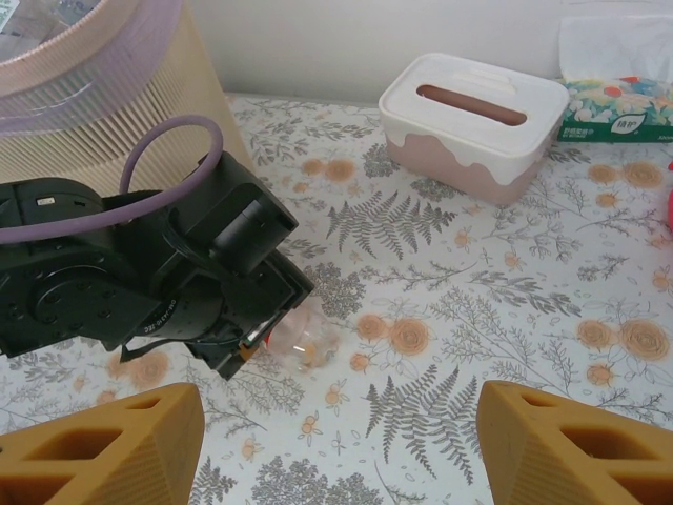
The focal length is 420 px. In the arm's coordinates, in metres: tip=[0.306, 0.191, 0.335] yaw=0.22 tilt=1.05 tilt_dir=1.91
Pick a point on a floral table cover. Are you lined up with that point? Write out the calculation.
Floral table cover: at (449, 291)
Going straight down, the gripper lands at: (415, 490)
Offset right in the picture ≈ 0.057 m
Offset up in the picture ≈ 0.184 m
Picture right, in the arm's axes = (cos(yaw), sin(yaw)) = (cos(0.22), sin(0.22)) = (0.976, 0.218)
Picture up, in the arm's axes = (-sin(yaw), cos(yaw)) = (-0.218, 0.976)
Move = offset right × picture right + offset up × picture up = 0.057 × (0.976, 0.218) + 0.184 × (-0.218, 0.976) = (0.016, 0.192) m
Target = tip + move = (0.306, 0.191) + (0.016, 0.192) = (0.322, 0.383) m
Distance to move = √(0.016² + 0.192²) = 0.193 m
Lined up (within 0.02 m)? 0.193 ≥ 0.02, so no
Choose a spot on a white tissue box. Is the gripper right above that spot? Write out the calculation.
White tissue box: at (473, 125)
Going straight down, the gripper lands at: (415, 490)
Offset right in the picture ≈ 0.104 m
Offset up in the picture ≈ 0.335 m
Picture right, in the arm's axes = (cos(yaw), sin(yaw)) = (cos(0.22), sin(0.22)) = (0.976, 0.218)
Picture up, in the arm's axes = (-sin(yaw), cos(yaw)) = (-0.218, 0.976)
Move = offset right × picture right + offset up × picture up = 0.104 × (0.976, 0.218) + 0.335 × (-0.218, 0.976) = (0.028, 0.350) m
Target = tip + move = (0.306, 0.191) + (0.028, 0.350) = (0.334, 0.541) m
Distance to move = √(0.028² + 0.350²) = 0.351 m
Lined up (within 0.02 m)? 0.351 ≥ 0.02, so no
